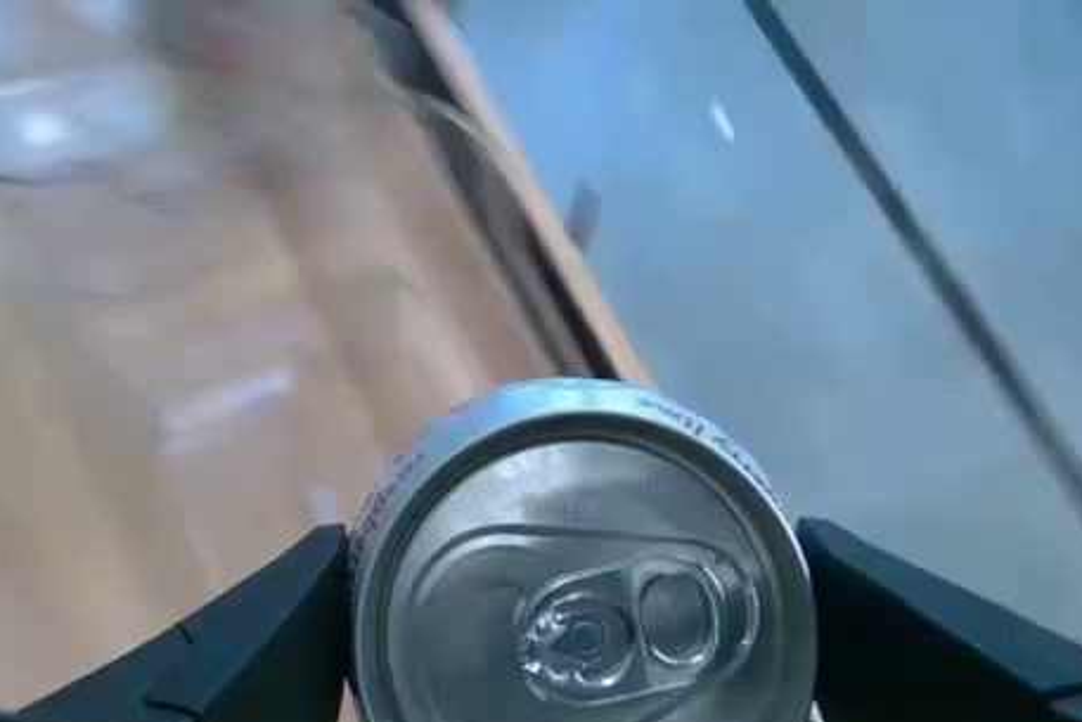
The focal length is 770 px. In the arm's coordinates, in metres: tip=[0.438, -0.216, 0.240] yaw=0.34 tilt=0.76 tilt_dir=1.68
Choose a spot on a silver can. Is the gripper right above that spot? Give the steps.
Silver can: at (581, 602)
Going straight down, the gripper lands at: (577, 558)
Gap right in the picture ≈ -0.005 m
Gap up in the picture ≈ -0.009 m
Picture right, in the arm's axes = (cos(yaw), sin(yaw)) = (cos(0.34), sin(0.34)) = (0.943, 0.333)
Picture up, in the arm's axes = (-sin(yaw), cos(yaw)) = (-0.333, 0.943)
Move = gap right × picture right + gap up × picture up = -0.005 × (0.943, 0.333) + (-0.009) × (-0.333, 0.943) = (-0.002, -0.010) m
New position = tip + move = (0.438, -0.216) + (-0.002, -0.010) = (0.436, -0.226) m
Length of the move = √((-0.002)² + (-0.010)²) = 0.010 m
Lined up (within 0.02 m)? 0.010 < 0.02, so yes
